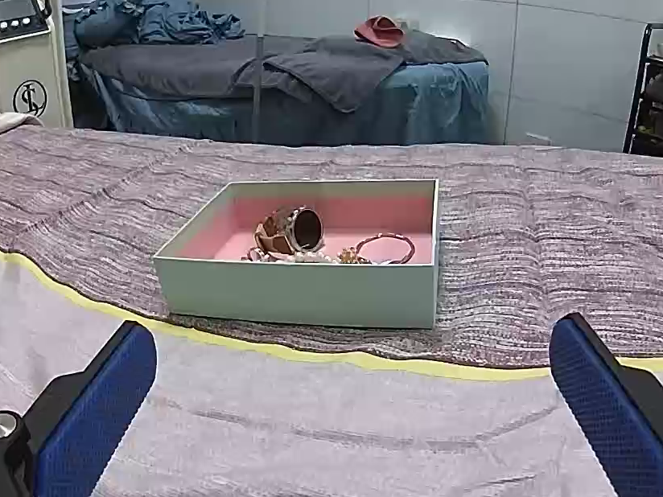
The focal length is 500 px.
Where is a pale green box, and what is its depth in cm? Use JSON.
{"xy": [299, 294], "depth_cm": 31.8}
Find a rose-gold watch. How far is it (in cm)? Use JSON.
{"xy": [293, 230], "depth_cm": 41.0}
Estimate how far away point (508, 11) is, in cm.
144.8
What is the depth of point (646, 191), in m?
0.47
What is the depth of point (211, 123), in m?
1.33
